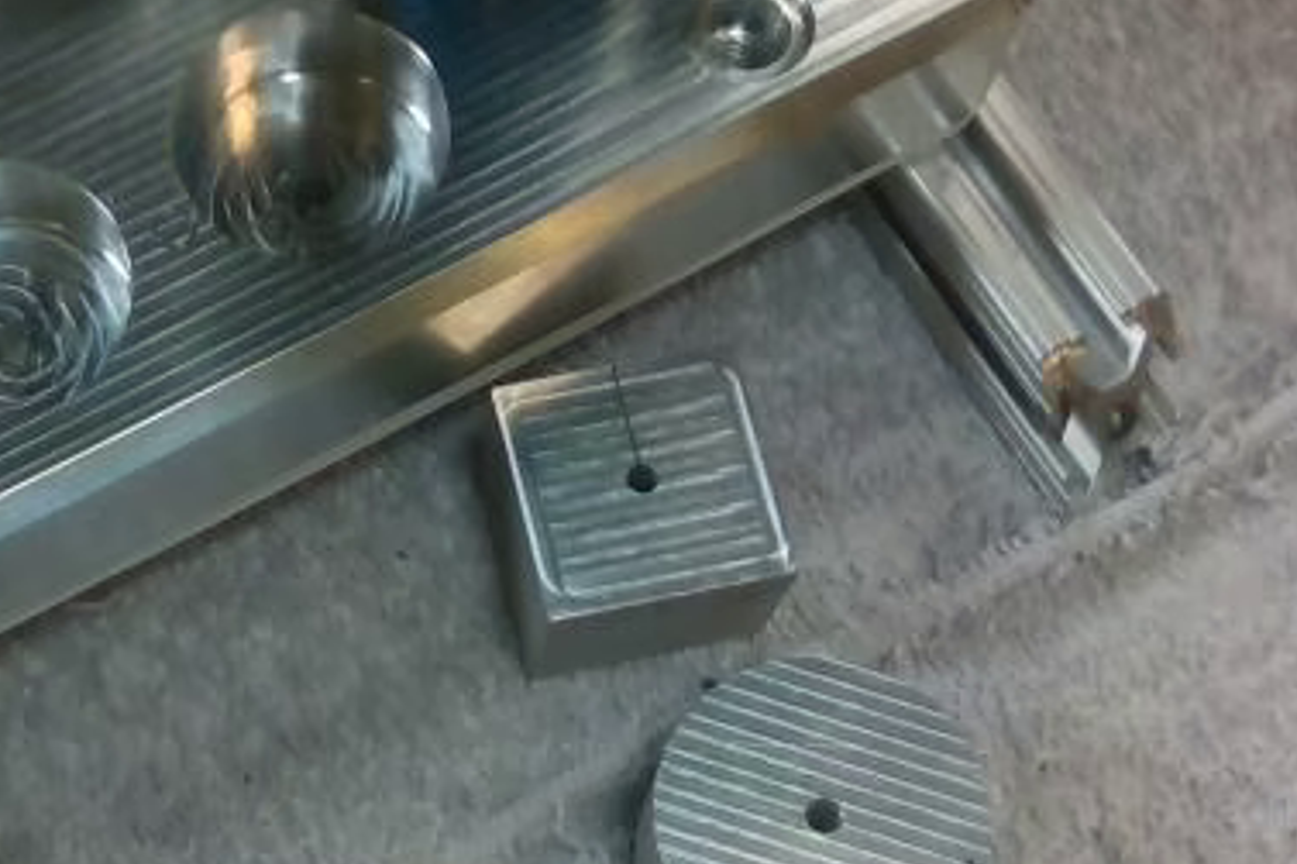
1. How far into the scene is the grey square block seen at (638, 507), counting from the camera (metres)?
0.318m
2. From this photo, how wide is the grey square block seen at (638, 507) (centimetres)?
4.1cm
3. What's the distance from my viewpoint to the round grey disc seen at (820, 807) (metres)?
0.306m
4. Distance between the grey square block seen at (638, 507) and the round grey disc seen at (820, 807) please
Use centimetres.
5.3cm
